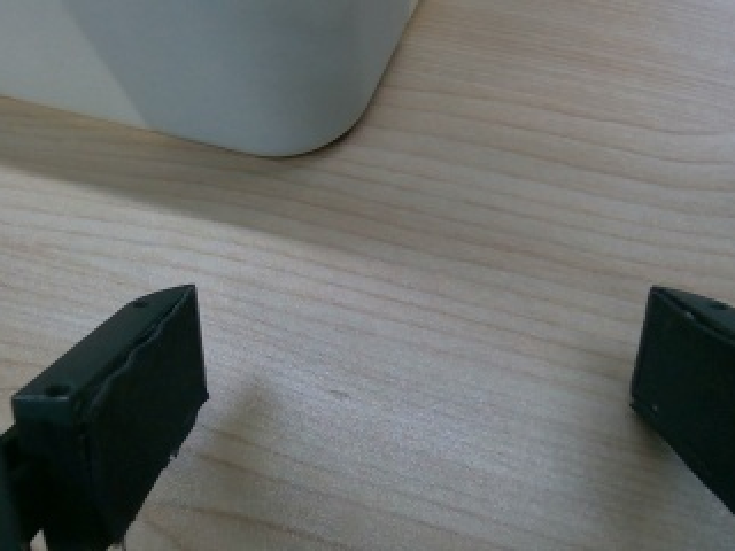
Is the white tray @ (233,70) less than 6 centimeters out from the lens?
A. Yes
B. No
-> B.
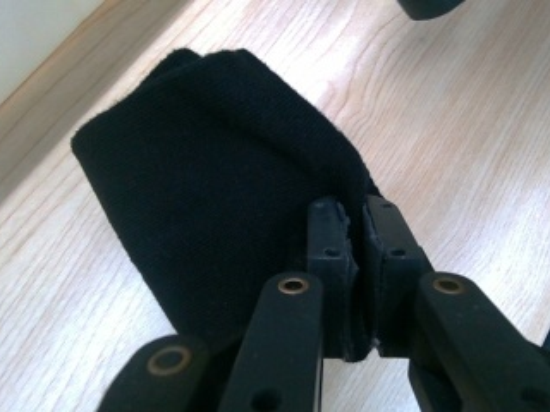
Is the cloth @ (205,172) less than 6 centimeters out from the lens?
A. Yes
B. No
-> B.
